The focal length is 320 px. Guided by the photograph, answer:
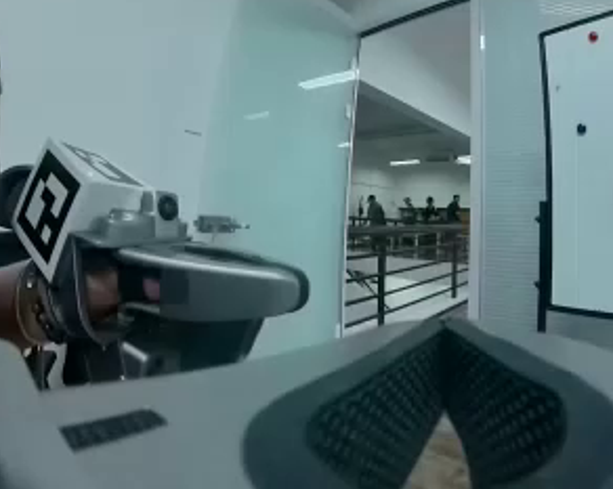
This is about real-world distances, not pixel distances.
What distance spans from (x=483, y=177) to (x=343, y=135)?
1.047 metres

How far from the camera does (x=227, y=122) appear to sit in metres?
1.570

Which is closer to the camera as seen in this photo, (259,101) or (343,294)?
(259,101)

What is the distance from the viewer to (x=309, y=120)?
1844mm

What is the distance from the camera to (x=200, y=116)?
1497 mm

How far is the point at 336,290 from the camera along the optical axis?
2.019 meters

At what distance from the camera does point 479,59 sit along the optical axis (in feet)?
4.012

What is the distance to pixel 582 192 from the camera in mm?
609

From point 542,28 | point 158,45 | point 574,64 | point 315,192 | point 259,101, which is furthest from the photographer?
point 315,192

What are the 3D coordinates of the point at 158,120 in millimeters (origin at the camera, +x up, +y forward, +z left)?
(503, 1407, 685)

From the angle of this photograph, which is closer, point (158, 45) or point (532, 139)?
point (532, 139)

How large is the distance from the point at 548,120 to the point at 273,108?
1406mm

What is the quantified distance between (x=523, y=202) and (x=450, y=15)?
133.1 cm

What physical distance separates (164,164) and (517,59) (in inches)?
66.56

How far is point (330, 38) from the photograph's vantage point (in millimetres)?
1861

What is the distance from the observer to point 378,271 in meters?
2.713

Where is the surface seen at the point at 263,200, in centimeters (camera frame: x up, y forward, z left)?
(22.2, 173.1, 22.6)

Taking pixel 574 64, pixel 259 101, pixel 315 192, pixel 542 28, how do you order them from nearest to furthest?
pixel 574 64 < pixel 542 28 < pixel 259 101 < pixel 315 192

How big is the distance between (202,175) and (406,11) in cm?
154.5

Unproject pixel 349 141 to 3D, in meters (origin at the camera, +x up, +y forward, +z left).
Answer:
(0.671, 2.041, -0.257)

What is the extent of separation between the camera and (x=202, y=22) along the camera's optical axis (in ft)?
4.604

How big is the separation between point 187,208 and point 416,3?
175.3 cm
